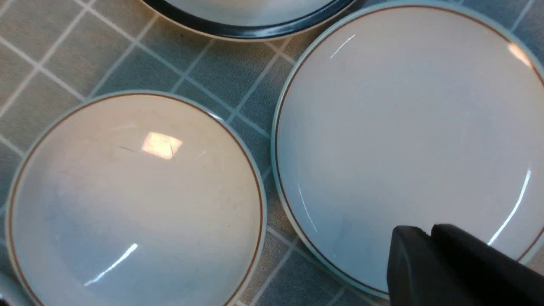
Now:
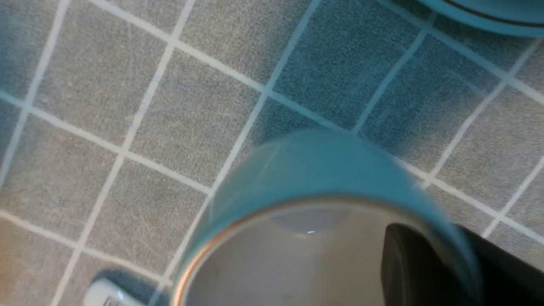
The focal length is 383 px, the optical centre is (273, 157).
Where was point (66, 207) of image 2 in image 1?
out of view
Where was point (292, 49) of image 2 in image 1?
[271, 281]
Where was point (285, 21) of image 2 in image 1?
[268, 265]
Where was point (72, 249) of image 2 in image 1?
out of view
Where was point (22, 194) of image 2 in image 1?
out of view
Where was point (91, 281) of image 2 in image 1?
out of view
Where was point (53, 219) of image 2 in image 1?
out of view
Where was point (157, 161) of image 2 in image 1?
out of view
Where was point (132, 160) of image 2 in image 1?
out of view
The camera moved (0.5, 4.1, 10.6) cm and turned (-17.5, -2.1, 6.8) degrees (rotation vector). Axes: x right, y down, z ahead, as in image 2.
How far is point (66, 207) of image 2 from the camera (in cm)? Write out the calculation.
Same point in image 1: out of view, so can't triangulate
Depth ≈ 15.7 cm
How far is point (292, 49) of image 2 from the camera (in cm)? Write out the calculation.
Same point in image 1: (271, 281)
Lens distortion: small
Without the rotation = (271, 281) rotated by (17.5, 2.1, -6.8) degrees = (292, 159)
Shift in y = 159 - 49 = 110 px
Pixels from centre = 159 - 157 = 2 px
Depth = (focal length * move down - pixels from centre * move ahead) / shift = (383 * 4.1 - 2 * 10.6) / 110 = (1570.3 - 21.2) / 110 = 1549.1 / 110 = 14.1 cm
